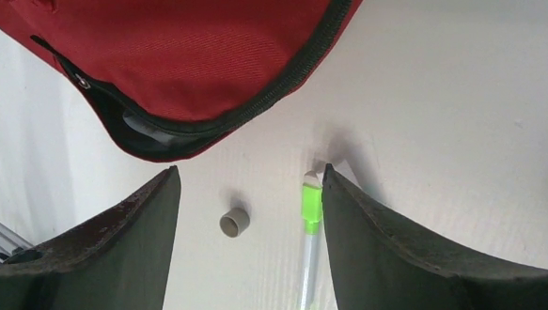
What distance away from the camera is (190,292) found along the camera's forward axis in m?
0.370

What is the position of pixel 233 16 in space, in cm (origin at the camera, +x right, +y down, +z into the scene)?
(-2.0, -6.7, 19.1)

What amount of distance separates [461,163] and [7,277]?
0.209 meters

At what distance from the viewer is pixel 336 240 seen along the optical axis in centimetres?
12.6

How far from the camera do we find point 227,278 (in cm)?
33.8

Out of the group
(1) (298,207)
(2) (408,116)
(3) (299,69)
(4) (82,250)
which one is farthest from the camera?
(1) (298,207)

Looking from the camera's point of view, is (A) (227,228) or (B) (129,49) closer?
(B) (129,49)

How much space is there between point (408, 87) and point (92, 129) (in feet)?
0.932

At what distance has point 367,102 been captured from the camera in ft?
0.739

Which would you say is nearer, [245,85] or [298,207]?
[245,85]

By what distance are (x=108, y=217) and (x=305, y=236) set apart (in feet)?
0.645

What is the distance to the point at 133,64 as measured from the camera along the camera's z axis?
231 mm

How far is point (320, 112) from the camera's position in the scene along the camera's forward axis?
0.242m

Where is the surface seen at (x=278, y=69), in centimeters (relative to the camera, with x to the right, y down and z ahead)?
(0.2, -4.1, 19.2)

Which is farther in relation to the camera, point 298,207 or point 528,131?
point 298,207

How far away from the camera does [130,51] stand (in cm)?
22.6

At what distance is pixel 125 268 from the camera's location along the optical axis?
0.085m

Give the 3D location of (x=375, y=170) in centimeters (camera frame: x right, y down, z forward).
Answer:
(5.8, 0.9, 23.7)

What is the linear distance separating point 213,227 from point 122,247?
0.246m

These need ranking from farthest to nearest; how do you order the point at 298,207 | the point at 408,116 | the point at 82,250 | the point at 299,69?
the point at 298,207 > the point at 408,116 > the point at 299,69 > the point at 82,250

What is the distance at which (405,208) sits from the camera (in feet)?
0.773

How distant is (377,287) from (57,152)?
1.343 ft
